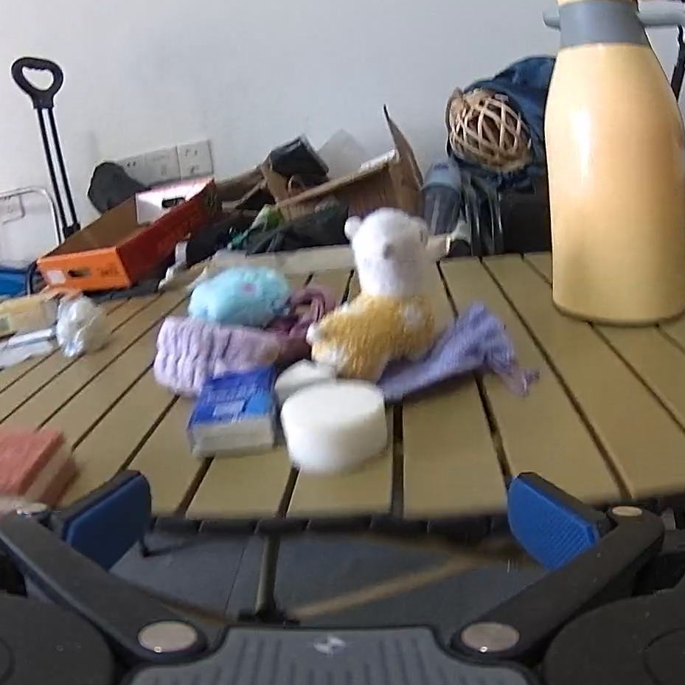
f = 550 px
> In which direction, rightward or leftward from the camera, would a sideways sweep of the tall yellow thermos at pixel x=619, y=162 bring it into contact with the white round block at pixel x=335, y=425?
Leftward.
> If this photo were cut into a left photo and a right photo, which one, left or right, would the blue tissue pack at pixel x=235, y=411 mostly be missing from?
Right.
> If the arm adds an item to the left end of the row formed by the white round block at pixel x=335, y=425 and the tall yellow thermos at pixel x=619, y=162, which one does it go next to, the tall yellow thermos at pixel x=619, y=162 or the white round block at pixel x=335, y=425?
The white round block.
> Compared with the tall yellow thermos at pixel x=619, y=162, does the white round block at pixel x=335, y=425 have more room between it and the photo's bottom edge?
No.
> Does the blue tissue pack at pixel x=235, y=411 fall inside the right half of the frame?
No.
